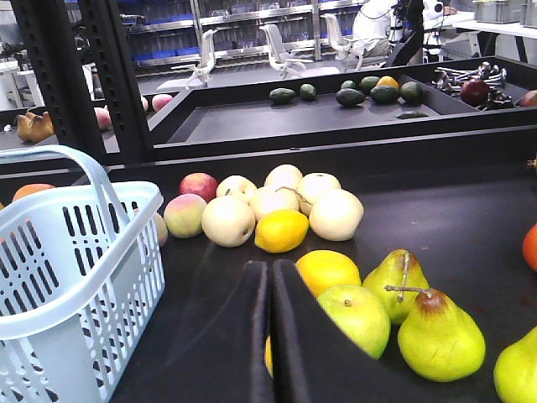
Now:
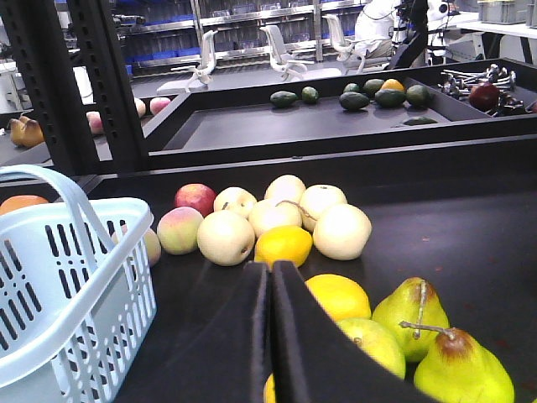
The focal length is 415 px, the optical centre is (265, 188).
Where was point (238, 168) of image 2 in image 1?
[239, 158]
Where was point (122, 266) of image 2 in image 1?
[136, 240]
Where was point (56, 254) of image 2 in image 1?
[72, 234]
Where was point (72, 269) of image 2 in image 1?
[87, 248]
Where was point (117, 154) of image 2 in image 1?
[124, 147]
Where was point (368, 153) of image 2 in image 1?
[362, 144]
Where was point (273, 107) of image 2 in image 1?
[272, 104]
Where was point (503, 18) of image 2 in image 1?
[497, 18]
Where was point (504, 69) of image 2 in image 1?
[496, 66]
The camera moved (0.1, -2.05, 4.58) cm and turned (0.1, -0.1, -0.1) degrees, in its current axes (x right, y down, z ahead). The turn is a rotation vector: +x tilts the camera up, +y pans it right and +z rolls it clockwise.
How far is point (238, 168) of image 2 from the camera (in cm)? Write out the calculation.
In image 1: (239, 158)
Lens distortion: small
Without the rotation = (239, 158) rotated by (-0.1, 0.1, 0.1) degrees = (240, 159)
Shift in y = 159 - 168 = -9 px, too small to triangulate
Estimated depth ≈ 81.4 cm
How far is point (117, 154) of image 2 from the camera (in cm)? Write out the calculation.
In image 1: (124, 147)
Lens distortion: small
Without the rotation = (124, 147) rotated by (-0.1, 0.1, 0.1) degrees = (125, 148)
Shift in x = 125 - 117 = 8 px, too small to triangulate
Estimated depth ≈ 85.9 cm
